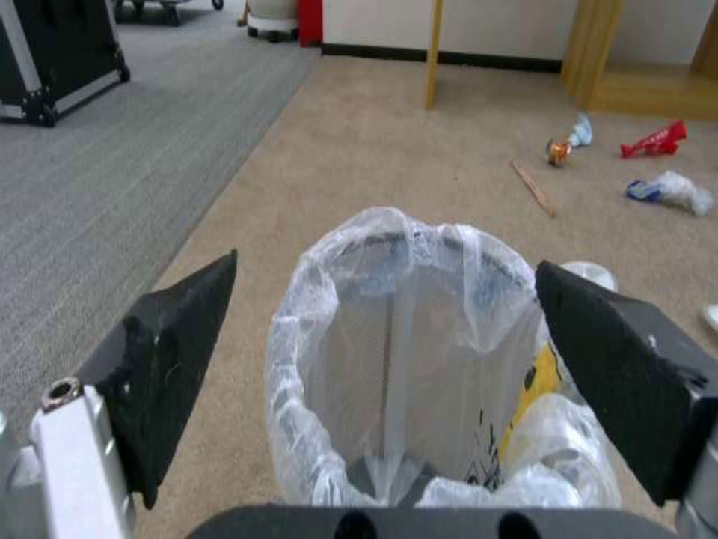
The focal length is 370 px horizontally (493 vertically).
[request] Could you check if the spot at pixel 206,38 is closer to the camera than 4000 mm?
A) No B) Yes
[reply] B) Yes
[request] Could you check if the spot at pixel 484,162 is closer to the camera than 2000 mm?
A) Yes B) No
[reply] A) Yes
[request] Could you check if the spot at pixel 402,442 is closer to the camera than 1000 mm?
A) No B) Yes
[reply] B) Yes
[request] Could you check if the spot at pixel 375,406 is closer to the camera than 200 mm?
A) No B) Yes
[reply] A) No
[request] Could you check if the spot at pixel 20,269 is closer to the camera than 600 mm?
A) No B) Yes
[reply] A) No
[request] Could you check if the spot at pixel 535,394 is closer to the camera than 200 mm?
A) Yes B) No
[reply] B) No
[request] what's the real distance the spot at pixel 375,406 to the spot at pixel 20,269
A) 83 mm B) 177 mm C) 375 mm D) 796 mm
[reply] D) 796 mm
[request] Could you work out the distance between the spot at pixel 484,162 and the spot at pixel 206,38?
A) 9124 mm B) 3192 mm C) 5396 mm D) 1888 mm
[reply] D) 1888 mm
